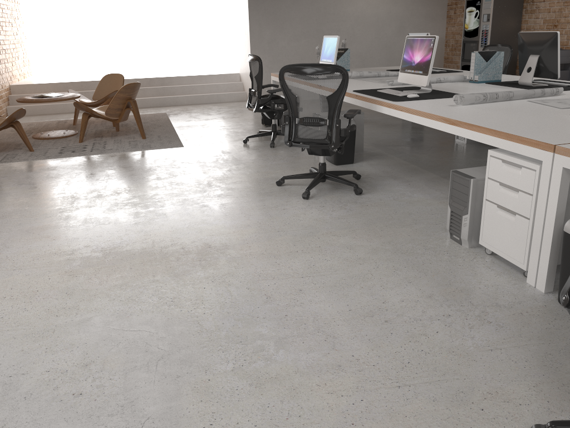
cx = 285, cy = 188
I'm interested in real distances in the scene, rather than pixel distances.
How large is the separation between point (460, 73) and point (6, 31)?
8.47 m

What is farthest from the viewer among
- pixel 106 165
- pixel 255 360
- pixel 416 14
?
pixel 416 14

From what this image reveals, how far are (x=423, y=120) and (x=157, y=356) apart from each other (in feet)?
7.65

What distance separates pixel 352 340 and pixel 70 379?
1.20 metres

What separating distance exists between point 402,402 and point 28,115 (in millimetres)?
9053

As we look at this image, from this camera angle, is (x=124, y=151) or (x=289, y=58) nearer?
(x=124, y=151)

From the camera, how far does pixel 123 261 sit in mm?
3050

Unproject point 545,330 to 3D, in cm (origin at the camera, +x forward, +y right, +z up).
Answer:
(224, 118, -64)

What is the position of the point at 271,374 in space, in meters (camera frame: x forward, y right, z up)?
(2.01, -0.06, -0.75)

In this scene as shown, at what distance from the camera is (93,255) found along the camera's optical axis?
10.3 feet

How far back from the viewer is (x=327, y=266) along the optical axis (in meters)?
2.91

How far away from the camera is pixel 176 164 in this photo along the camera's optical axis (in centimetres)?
529

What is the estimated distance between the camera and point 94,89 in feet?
32.1

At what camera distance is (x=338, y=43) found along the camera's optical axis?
5947 mm

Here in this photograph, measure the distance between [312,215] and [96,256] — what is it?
1536 mm

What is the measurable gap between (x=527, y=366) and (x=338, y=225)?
168cm

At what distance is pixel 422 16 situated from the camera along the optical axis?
10.2 meters

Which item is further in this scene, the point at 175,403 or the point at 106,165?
the point at 106,165

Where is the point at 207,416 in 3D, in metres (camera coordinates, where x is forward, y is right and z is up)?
(1.80, -0.28, -0.83)

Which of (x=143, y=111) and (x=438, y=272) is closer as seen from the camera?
(x=438, y=272)

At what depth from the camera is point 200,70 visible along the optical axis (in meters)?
11.6

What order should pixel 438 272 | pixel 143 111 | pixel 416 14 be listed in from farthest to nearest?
1. pixel 416 14
2. pixel 143 111
3. pixel 438 272

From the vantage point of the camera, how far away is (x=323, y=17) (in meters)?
9.59
